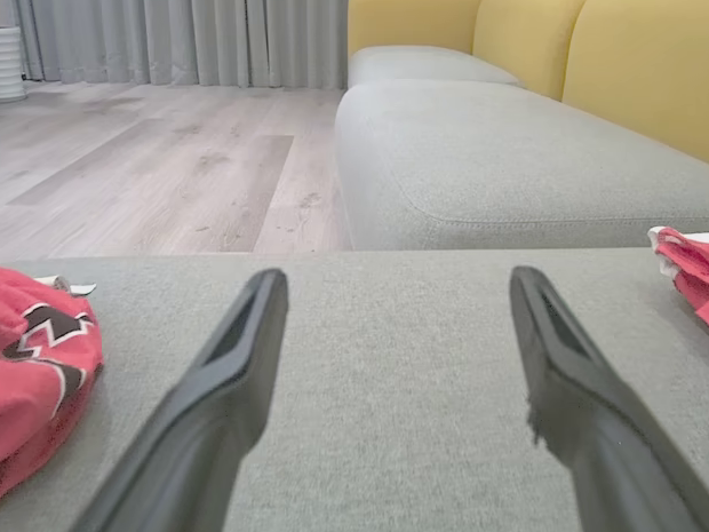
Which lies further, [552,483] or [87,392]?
[87,392]

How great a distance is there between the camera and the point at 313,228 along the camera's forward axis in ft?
4.892

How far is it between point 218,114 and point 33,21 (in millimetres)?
1603

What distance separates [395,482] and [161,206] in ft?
4.938

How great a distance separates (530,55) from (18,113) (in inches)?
92.07

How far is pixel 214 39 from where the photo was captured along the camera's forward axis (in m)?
3.496

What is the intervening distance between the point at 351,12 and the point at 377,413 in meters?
2.877

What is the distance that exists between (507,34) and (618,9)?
86.7 cm

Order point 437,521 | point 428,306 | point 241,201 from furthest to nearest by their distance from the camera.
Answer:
point 241,201 → point 428,306 → point 437,521

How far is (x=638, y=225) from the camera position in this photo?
26.80 inches

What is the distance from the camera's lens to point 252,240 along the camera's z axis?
141.5 centimetres

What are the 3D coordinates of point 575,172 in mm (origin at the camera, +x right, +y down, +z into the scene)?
(307, -130, 751)

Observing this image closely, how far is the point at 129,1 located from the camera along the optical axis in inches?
133.82

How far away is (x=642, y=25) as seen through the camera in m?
1.193

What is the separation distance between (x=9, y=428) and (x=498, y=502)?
0.622 ft

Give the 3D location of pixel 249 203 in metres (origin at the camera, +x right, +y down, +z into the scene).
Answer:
(-0.305, -0.186, 1.663)

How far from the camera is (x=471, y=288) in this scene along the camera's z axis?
1.321 feet

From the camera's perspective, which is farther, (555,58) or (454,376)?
(555,58)

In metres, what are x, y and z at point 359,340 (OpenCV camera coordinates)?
(0.003, 0.044, 0.336)

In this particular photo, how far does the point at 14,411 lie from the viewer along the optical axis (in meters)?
0.212

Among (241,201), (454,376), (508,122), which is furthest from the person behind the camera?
(241,201)

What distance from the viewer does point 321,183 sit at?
183.9 cm

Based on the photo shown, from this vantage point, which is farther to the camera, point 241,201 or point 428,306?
point 241,201
